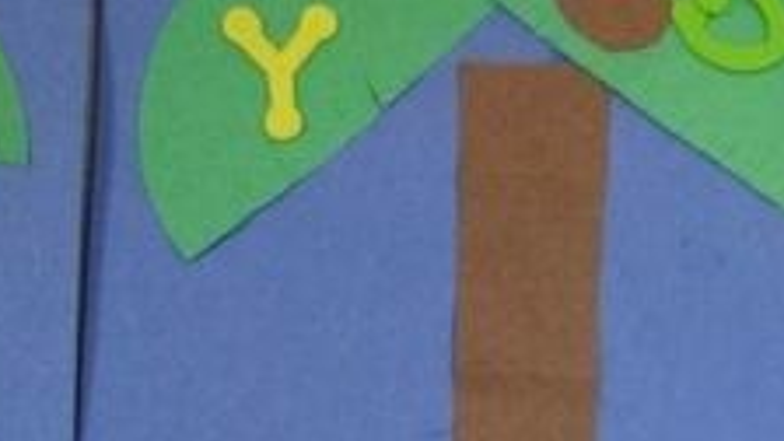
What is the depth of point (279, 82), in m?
0.475
